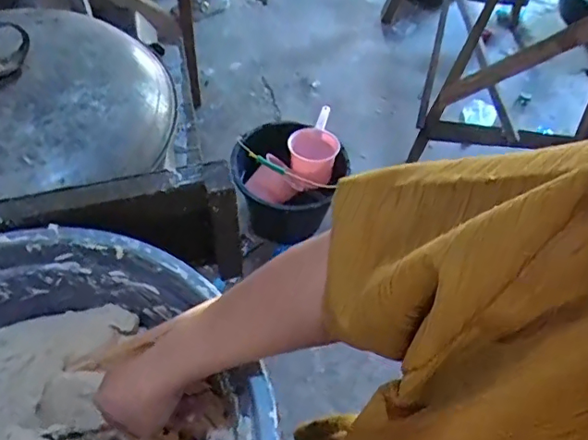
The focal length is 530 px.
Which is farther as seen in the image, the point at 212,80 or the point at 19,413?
the point at 212,80

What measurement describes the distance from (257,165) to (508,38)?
3.299 ft

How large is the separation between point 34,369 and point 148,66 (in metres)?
0.491

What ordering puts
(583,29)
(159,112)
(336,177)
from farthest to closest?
(336,177), (583,29), (159,112)

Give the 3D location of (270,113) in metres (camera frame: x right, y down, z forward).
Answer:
(-0.088, -0.397, 1.986)

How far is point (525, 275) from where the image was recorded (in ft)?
0.682

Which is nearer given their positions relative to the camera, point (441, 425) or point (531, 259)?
point (531, 259)

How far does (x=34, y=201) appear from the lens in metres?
0.521

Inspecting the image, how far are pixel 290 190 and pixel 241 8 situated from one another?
119.4 cm

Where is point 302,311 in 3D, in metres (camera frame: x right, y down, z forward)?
(0.006, 0.066, 0.386)

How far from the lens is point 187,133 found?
120.9cm

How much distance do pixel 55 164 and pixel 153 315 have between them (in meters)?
0.265

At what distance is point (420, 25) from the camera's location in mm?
2147

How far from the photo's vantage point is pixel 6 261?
51.7 cm

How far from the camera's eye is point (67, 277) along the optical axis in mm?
547

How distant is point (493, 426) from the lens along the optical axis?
209mm

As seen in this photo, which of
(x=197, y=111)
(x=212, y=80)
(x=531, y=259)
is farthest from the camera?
(x=212, y=80)

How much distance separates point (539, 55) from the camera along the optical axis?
1.244 meters

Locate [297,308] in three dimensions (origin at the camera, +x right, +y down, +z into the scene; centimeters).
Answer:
(0.2, 6.4, 38.7)

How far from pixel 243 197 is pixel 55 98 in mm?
746

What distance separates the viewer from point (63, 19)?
2.725 feet

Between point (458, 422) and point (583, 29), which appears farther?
point (583, 29)

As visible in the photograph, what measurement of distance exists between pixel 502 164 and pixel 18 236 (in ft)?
1.435
